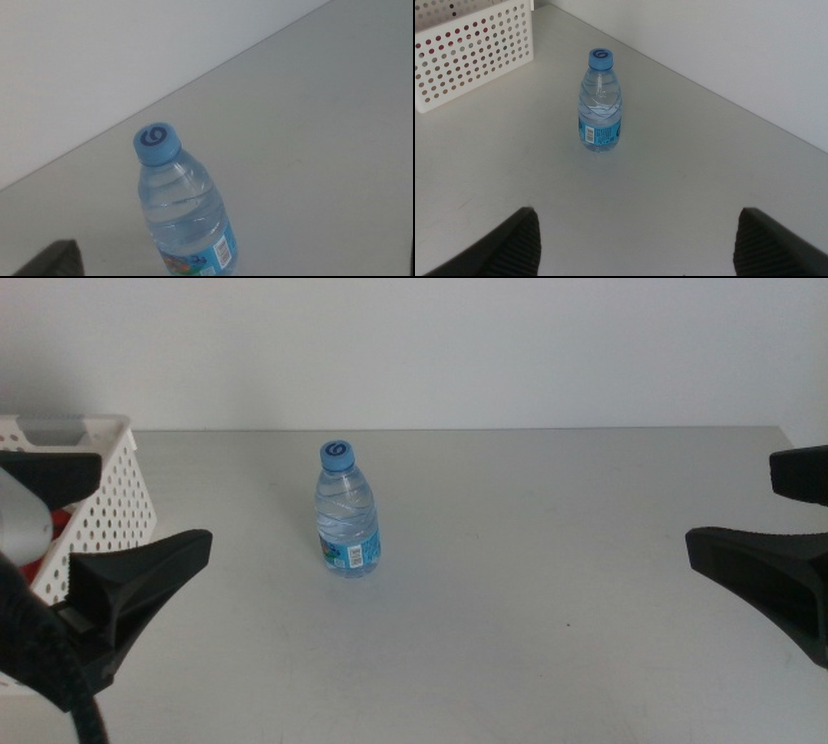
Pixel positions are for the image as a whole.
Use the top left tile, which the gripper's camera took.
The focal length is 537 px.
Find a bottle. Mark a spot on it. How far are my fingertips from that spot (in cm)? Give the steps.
Where the fingertips would meet: pixel (254, 273), depth ≈ 11.9 cm
Bottle: pixel (189, 217), depth ≈ 41.6 cm
Forward = object depth - fingertip depth = 41.6 - 11.9 = 29.7 cm
Right of the fingertips ≈ -4.0 cm
Down from the fingertips ≈ 3.4 cm
Straight-line distance = sqrt(forward^2 + right^2 + down^2) = sqrt(29.7^2 + (-4.0)^2 + 3.4^2) = 30.2 cm
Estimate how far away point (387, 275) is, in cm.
45.4
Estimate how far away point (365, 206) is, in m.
0.52
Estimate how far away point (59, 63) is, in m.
0.59
